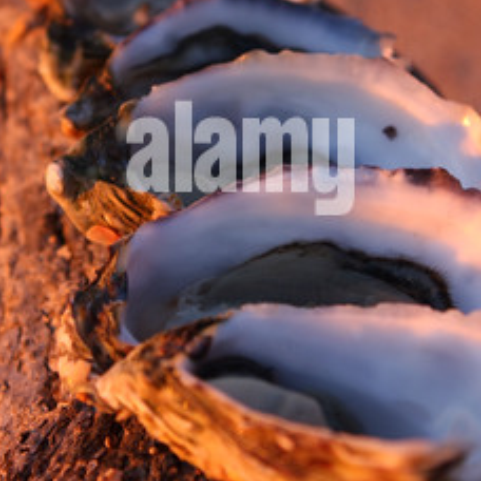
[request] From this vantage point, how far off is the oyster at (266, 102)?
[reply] 11.1 in
